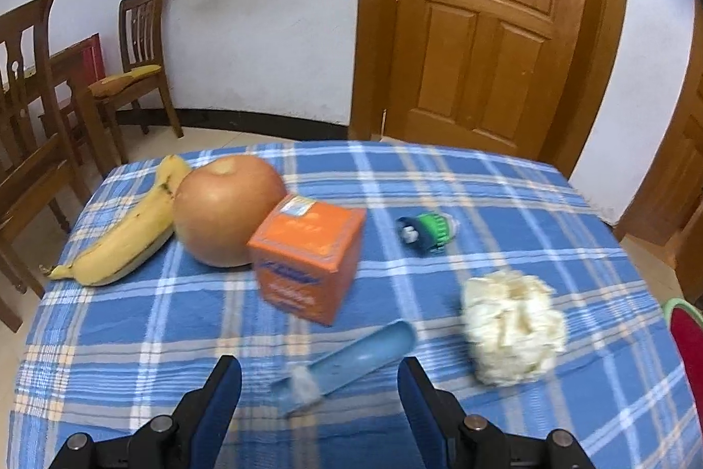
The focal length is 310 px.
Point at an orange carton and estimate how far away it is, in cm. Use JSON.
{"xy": [305, 248], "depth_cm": 13.8}
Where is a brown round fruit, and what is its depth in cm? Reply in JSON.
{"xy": [223, 200], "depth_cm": 15.2}
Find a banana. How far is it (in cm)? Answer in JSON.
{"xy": [139, 235], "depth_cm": 17.4}
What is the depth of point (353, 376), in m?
0.151
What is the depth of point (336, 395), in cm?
14.6
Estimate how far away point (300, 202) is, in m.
0.158
